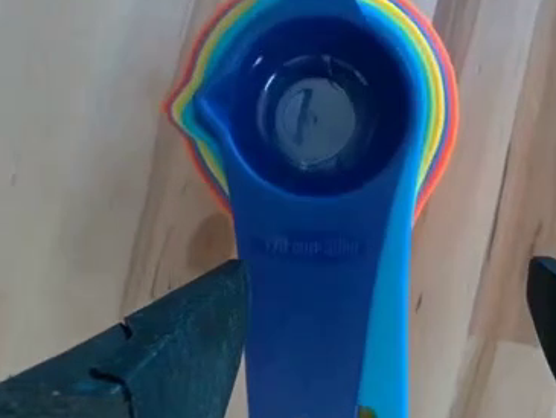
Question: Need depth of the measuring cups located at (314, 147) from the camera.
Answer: 142 mm

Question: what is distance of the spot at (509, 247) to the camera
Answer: 197 mm

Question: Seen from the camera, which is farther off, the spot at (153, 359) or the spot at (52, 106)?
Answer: the spot at (52, 106)

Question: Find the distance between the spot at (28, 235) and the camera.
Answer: 211 mm

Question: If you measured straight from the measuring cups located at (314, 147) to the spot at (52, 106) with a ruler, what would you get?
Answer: 125 mm

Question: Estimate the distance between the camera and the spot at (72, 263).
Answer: 209 mm

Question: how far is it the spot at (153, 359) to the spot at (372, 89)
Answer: 98 mm

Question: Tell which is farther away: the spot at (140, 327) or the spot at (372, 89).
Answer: the spot at (372, 89)

